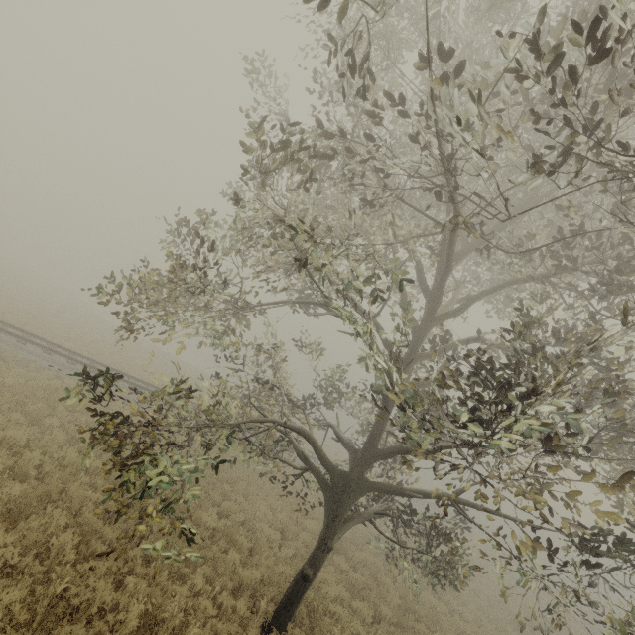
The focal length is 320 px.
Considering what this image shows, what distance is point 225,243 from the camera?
6.11 metres

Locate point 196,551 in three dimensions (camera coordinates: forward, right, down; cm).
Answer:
(825, -313, 607)

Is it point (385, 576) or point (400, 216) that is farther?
point (385, 576)

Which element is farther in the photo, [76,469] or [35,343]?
[35,343]

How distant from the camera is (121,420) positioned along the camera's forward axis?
6.39 metres

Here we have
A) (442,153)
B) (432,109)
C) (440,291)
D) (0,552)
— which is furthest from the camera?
(440,291)

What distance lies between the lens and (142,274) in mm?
7742

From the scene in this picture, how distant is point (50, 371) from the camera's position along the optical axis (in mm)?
13633

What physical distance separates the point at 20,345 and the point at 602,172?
22104 mm

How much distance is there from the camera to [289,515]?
44.4 ft

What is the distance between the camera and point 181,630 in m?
5.99

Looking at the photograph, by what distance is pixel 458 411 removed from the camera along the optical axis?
4090mm

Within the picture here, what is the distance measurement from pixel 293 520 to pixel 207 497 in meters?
3.55

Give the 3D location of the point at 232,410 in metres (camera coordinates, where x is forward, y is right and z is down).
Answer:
(7.92, -2.12, 2.31)

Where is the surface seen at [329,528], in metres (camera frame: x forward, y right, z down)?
(7.59, 0.30, 5.04)

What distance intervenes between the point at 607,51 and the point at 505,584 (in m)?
30.3

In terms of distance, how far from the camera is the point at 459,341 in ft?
29.1

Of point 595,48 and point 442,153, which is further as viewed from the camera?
point 442,153

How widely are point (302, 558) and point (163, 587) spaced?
6.40m

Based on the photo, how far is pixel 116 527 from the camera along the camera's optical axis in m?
7.59

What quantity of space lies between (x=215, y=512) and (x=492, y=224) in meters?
12.0

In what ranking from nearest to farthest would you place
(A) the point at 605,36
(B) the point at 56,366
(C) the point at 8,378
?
(A) the point at 605,36 → (C) the point at 8,378 → (B) the point at 56,366
